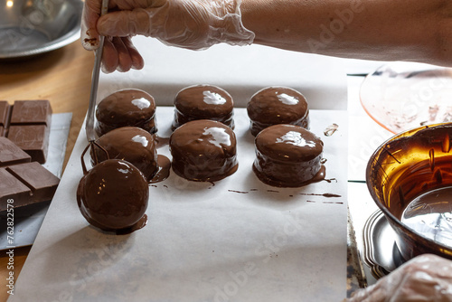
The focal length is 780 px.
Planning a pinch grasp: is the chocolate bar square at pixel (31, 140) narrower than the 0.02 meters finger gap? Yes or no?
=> No.
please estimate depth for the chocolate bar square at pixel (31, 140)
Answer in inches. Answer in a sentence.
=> The chocolate bar square at pixel (31, 140) is at a depth of 26.2 inches.
